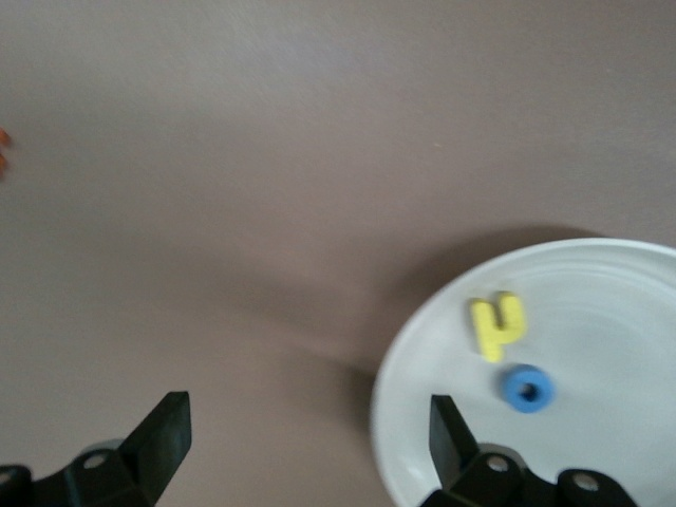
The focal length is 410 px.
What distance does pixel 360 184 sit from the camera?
0.702ft

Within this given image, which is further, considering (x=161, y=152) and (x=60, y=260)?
(x=60, y=260)

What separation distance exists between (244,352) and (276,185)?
0.103 meters

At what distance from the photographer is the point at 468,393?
22.2 centimetres

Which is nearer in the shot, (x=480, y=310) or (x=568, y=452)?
(x=480, y=310)

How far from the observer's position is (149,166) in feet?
0.760

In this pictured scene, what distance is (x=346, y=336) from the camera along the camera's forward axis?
0.769ft

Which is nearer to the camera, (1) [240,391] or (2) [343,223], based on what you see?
(2) [343,223]

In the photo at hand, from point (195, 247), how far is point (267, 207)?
51 millimetres

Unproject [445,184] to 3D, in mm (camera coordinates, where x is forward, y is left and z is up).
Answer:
(207, -53, 36)

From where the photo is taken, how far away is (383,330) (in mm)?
229

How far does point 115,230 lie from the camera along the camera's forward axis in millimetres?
244

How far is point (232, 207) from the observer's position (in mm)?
229

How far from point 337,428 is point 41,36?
0.922ft

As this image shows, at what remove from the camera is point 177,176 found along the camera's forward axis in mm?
230

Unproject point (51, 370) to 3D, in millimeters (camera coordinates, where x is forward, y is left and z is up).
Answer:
(277, 198, -79)

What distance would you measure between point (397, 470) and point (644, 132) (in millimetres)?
212
